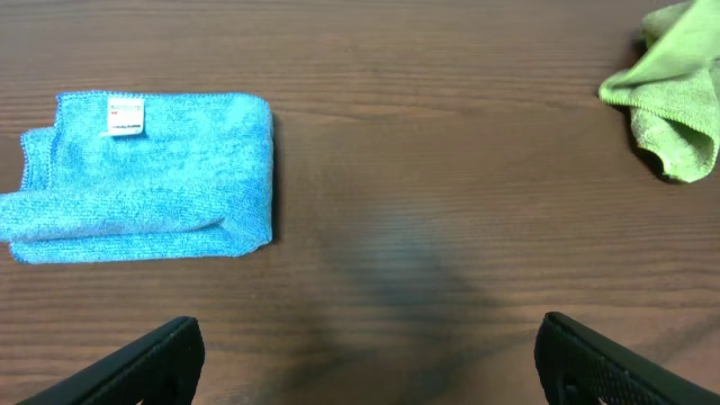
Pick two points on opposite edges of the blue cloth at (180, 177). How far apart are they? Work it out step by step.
Real span: about 15.9 cm
Edges: (24, 177), (271, 177)
Span in pixels = 271 - 24 = 247 px
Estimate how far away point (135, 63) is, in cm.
34.9
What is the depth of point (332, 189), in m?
0.26
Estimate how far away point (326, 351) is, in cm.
19.6
